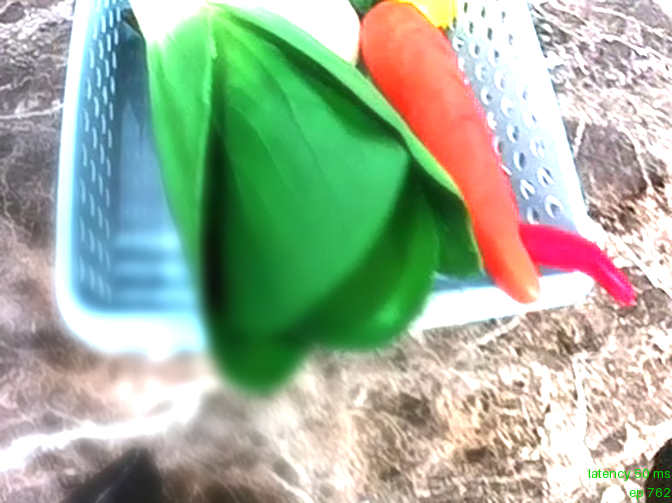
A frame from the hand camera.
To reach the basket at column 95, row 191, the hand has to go left.
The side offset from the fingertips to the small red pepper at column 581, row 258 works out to 7 centimetres right.
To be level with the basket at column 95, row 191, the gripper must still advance 13 centimetres.
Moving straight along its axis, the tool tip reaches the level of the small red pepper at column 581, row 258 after 13 centimetres.
